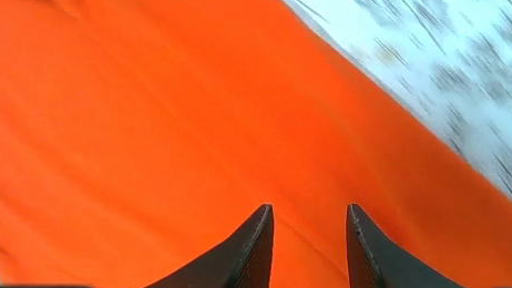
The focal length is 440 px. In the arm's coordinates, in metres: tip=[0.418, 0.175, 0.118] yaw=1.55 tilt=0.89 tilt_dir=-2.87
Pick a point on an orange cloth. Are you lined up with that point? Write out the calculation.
Orange cloth: pixel (146, 98)
Where the gripper would land, going straight down: (373, 186)
Gap right in the picture ~ -0.157 m
Gap up in the picture ~ 0.057 m
Picture right, in the arm's axes = (cos(yaw), sin(yaw)) = (cos(1.55), sin(1.55)) = (0.021, 1.000)
Picture up, in the arm's axes = (-sin(yaw), cos(yaw)) = (-1.000, 0.021)
Move = gap right * picture right + gap up * picture up = -0.157 * (0.021, 1.000) + 0.057 * (-1.000, 0.021) = (-0.060, -0.156) m
Goal = tip + move = (0.418, 0.175) + (-0.060, -0.156) = (0.358, 0.019) m
Length of the move = sqrt((-0.060)**2 + (-0.156)**2) = 0.167 m
Lined up (within 0.02 m)? 0.167 >= 0.02, so no
